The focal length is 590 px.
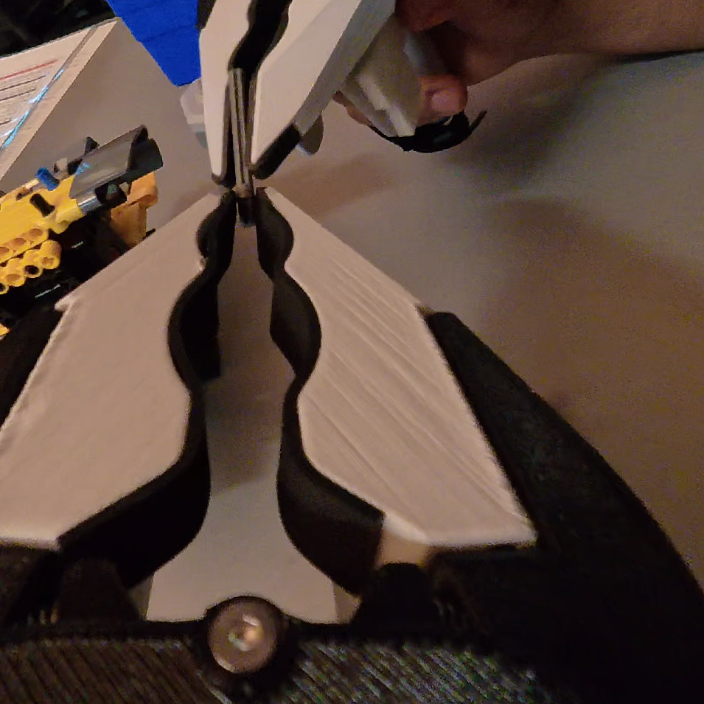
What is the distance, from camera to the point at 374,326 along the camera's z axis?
96 mm

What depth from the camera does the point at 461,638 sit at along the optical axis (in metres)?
0.06

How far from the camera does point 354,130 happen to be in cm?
36.6

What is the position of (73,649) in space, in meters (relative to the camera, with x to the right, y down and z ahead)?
(-0.024, 0.025, 0.052)

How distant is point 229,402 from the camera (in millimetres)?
283

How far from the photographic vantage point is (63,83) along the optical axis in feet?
1.86

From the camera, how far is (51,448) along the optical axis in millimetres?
71

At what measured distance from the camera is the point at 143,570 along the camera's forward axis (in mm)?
72

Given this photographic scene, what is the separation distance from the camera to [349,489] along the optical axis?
73 millimetres

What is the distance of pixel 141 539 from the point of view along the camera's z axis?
0.223ft

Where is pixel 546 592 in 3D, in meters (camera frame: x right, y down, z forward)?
(0.018, 0.023, 0.068)
